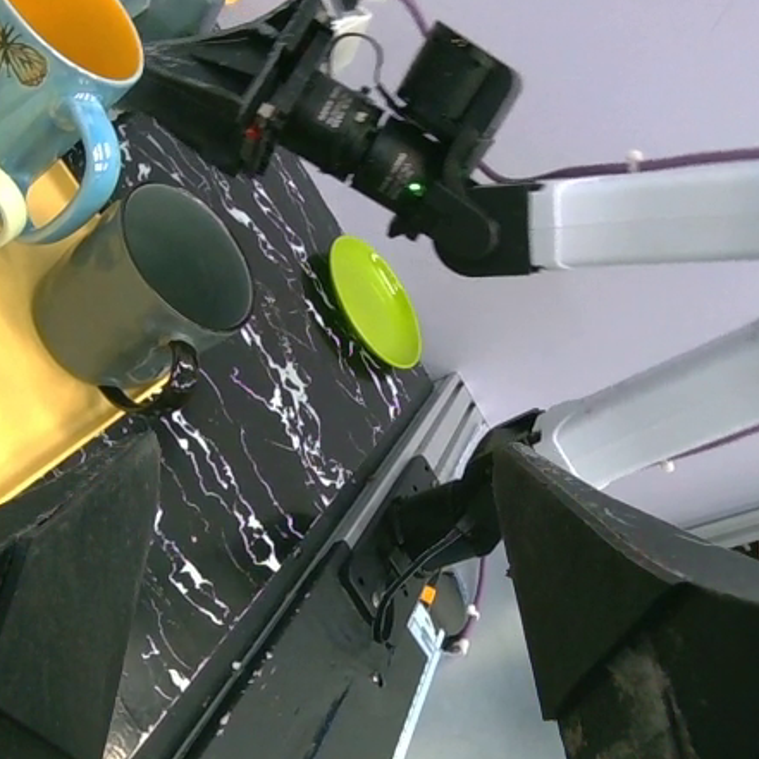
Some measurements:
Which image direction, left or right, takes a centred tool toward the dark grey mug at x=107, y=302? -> left
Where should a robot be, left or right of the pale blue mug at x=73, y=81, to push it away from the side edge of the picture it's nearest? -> left
